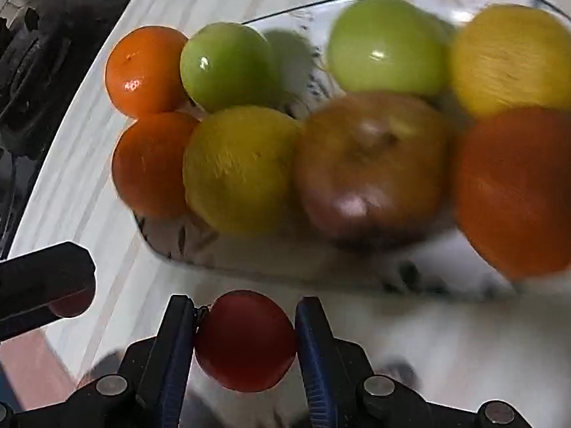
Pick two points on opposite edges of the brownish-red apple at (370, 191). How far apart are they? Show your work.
Real size ≈ 5.4 cm
Edges: (366, 245), (379, 91)
Size in pixels = √((379 - 366)² + (245 - 91)²) = 155 px
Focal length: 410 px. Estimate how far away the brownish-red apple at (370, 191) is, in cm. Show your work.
Distance = focal length × real size / size in pixels = 410 × 5.4 / 155 = 14.3 cm
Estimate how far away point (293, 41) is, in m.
0.235
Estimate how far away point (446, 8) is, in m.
0.175
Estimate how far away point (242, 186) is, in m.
0.168
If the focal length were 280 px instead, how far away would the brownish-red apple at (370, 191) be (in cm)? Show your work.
Distance = focal length × real size / size in pixels = 280 × 5.4 / 155 = 9.8 cm
